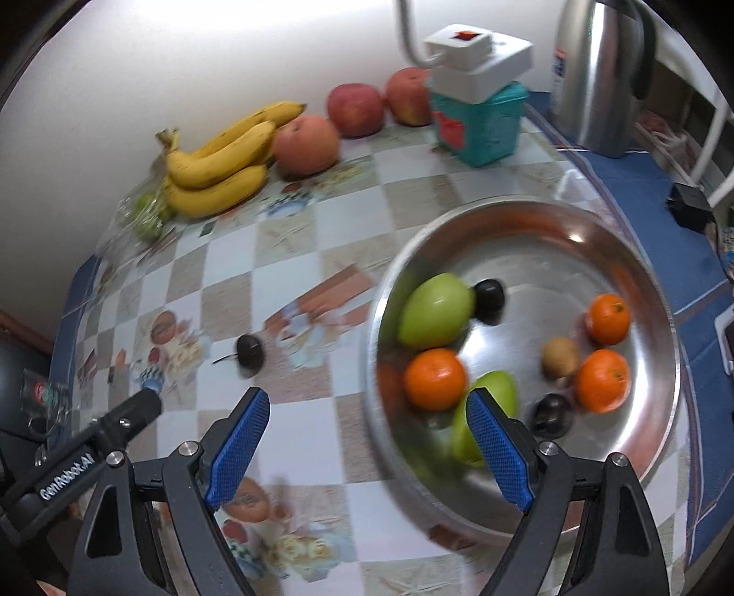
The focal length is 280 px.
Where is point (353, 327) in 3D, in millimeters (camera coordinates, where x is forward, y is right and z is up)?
(204, -8, -8)

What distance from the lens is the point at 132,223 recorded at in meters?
0.29

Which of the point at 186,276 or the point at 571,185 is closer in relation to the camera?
the point at 571,185

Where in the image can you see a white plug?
[483,70]

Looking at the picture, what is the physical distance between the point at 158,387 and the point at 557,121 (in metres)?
0.57

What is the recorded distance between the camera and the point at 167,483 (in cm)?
5.2

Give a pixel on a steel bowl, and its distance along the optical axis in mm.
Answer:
(519, 220), 183 mm

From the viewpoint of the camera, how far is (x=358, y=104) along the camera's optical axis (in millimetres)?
256

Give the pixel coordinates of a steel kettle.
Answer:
(597, 74)

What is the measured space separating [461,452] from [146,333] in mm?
345

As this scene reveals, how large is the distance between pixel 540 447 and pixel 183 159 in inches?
16.70

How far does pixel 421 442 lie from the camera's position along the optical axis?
15.2 cm

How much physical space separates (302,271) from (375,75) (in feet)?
1.01

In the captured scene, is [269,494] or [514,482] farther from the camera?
[269,494]

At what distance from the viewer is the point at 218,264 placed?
26.3cm

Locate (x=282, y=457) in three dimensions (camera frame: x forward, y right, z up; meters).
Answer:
(0.179, -0.060, -0.103)

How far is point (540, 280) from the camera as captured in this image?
0.18 metres

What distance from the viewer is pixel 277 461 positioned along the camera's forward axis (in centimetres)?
17.8

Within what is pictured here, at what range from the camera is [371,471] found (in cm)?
16.3

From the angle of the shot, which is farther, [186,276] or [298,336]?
[186,276]

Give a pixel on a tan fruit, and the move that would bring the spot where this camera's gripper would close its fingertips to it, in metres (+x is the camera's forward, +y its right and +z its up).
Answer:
(561, 356), offset (0.011, 0.118, 0.011)
